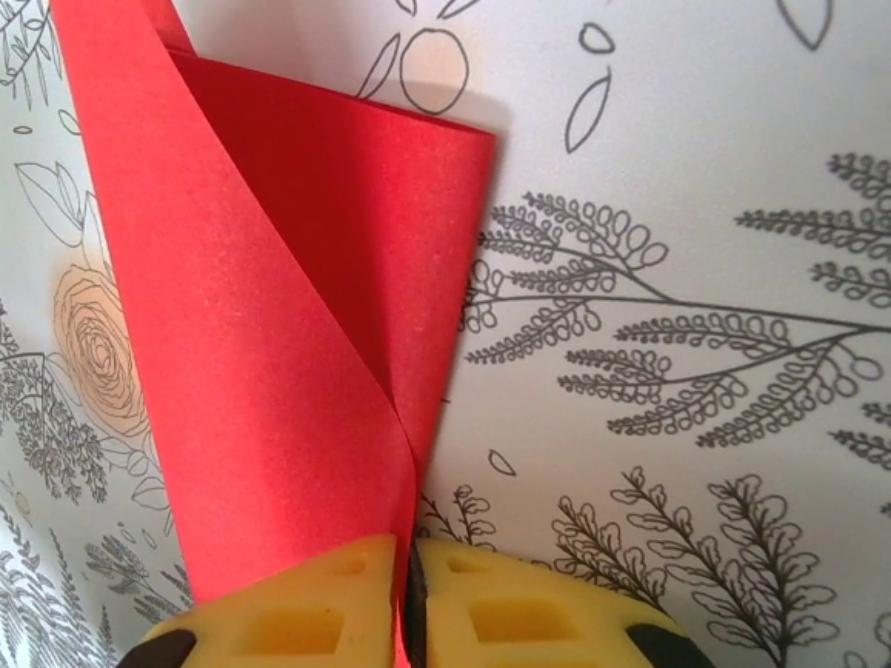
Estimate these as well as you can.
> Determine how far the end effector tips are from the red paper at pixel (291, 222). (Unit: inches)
2.1
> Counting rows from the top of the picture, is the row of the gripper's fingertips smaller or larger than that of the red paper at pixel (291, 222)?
larger
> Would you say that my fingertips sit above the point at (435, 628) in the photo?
yes
